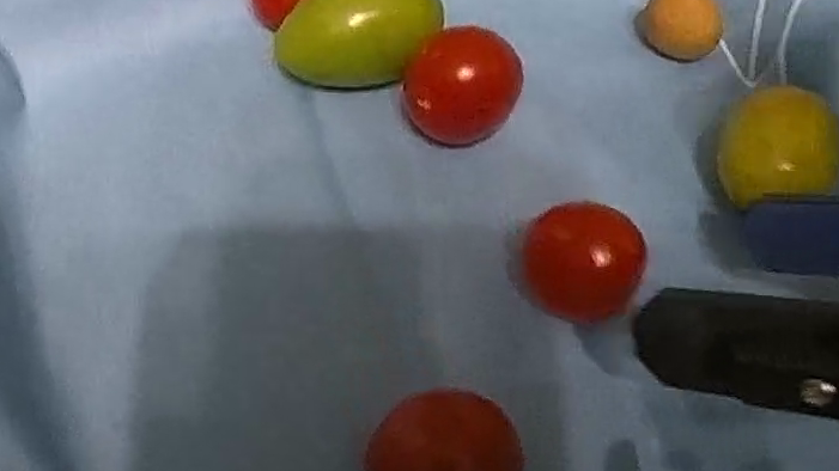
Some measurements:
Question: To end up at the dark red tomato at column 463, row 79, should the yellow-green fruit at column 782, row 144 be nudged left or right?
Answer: Left

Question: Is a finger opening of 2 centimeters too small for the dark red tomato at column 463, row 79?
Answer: Yes

